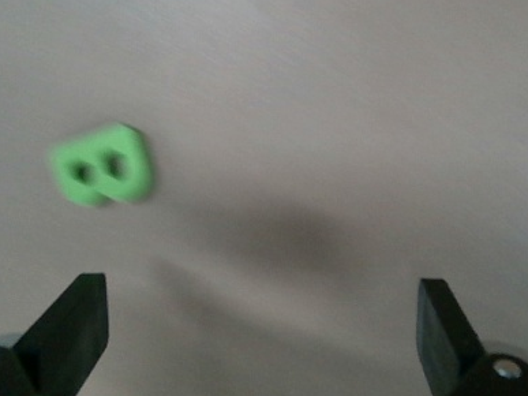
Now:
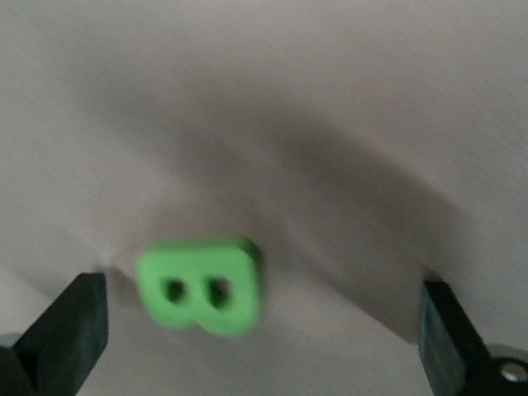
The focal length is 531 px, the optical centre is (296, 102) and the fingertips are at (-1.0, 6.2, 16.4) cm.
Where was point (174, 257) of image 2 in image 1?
[74, 144]
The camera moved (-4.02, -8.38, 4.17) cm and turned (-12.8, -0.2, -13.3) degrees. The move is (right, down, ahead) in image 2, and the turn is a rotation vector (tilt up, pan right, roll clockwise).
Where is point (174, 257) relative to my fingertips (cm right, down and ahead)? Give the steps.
In image 1: (74, 144)
Lens distortion: small
Without the rotation = (74, 144) rotated by (12.8, 0.2, 13.3) degrees = (82, -27)
Disparity in y = -27 − 257 = -284 px
Pixels from centre = -27 − 102 = -129 px
Depth = (focal length × move down − pixels from centre × move ahead) / disparity = (531 × (-8.38) − (-129) × 4.17) / (-284) = (-4449.78 − (-537.93)) / (-284) = -3911.85 / (-284) = 13.8 cm
Right of the camera = (x − centre x) × depth / focal length = (174 − 296) × 13.8 / 531 = -3.2 cm
Down from the camera = (y − centre y) × depth / focal length = (257 − 102) × 13.8 / 531 = 4.0 cm
Offset = (right, down, depth) − fingertips = (-3.2, 4.0, 13.8) − (-1.0, 6.2, 16.4) = (-2.2, -2.2, -2.6) cm
Would the fingertips close on that exact spot? no
